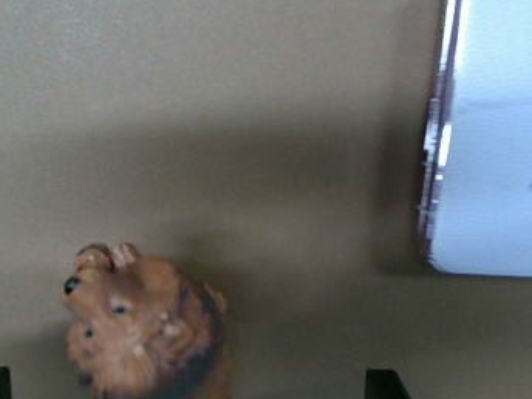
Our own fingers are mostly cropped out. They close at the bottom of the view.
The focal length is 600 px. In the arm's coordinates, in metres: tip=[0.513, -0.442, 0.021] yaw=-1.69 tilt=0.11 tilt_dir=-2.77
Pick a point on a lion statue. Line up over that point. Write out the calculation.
Lion statue: pixel (155, 365)
Spot straight below the gripper: (190, 383)
Error right in the picture ≈ -0.006 m
Error up in the picture ≈ 0.027 m
Picture right, in the arm's axes = (cos(yaw), sin(yaw)) = (cos(-1.69), sin(-1.69)) = (-0.119, -0.993)
Picture up, in the arm's axes = (-sin(yaw), cos(yaw)) = (0.993, -0.119)
Move = error right * picture right + error up * picture up = -0.006 * (-0.119, -0.993) + 0.027 * (0.993, -0.119) = (0.028, 0.003) m
Goal = tip + move = (0.513, -0.442) + (0.028, 0.003) = (0.541, -0.439) m
Length of the move = sqrt(0.028^2 + 0.003^2) = 0.028 m
Lined up already (within 0.02 m)? 0.028 >= 0.02, so no
